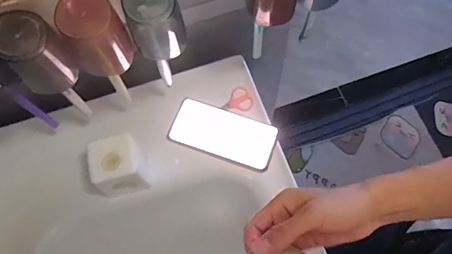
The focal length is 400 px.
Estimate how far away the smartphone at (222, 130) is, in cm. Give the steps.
Edges: (175, 116), (273, 151)
Actual size across the view ≈ 16.5 cm
Size in pixels = √((273 − 175)² + (151 − 116)²) = 104 px
Distance = focal length × actual size ÷ size in pixels = 400 × 16.5 ÷ 104 = 63.5 cm
